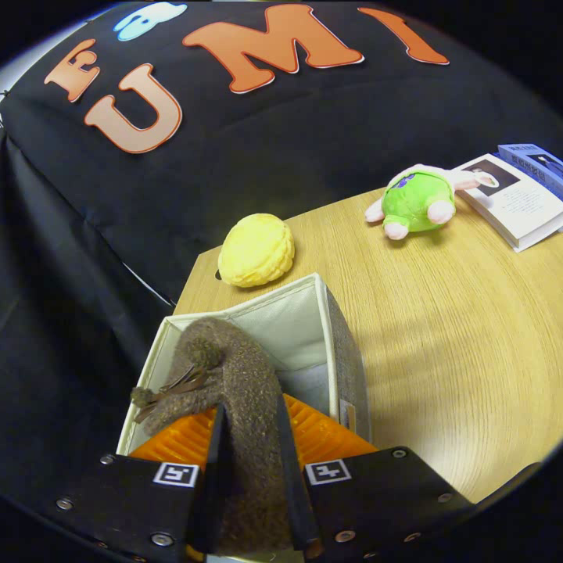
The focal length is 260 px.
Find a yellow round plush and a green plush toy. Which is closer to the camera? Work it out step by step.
Yellow round plush: at (256, 249), depth ≈ 45.2 cm
Green plush toy: at (415, 202), depth ≈ 31.1 cm
Comparison: 31.1 < 45.2
Closer to the camera: green plush toy
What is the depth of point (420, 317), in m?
0.289
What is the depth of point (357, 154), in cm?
53.0
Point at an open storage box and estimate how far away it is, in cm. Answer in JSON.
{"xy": [306, 317], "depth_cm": 23.4}
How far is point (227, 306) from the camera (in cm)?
54.6
